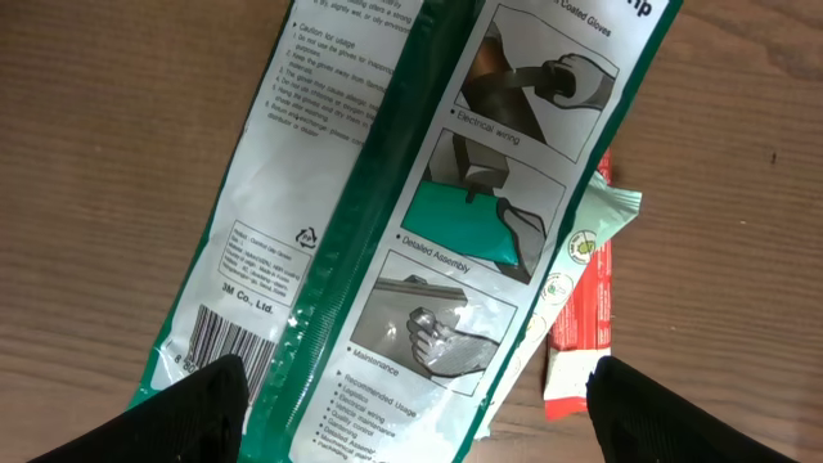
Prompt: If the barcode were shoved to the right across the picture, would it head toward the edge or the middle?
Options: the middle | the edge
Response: the middle

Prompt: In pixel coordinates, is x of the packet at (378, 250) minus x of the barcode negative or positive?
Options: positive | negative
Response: positive

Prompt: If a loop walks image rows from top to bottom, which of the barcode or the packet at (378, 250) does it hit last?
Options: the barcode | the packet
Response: the barcode

